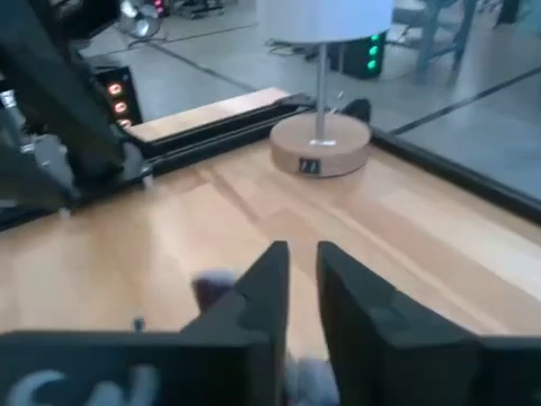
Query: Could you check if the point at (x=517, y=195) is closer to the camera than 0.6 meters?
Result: yes
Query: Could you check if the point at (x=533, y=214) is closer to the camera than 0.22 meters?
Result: no
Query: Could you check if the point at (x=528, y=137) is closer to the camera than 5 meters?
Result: yes
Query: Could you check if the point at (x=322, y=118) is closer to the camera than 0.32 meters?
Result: no
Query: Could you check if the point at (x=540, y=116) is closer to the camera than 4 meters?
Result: yes
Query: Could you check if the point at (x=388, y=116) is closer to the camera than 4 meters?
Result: yes
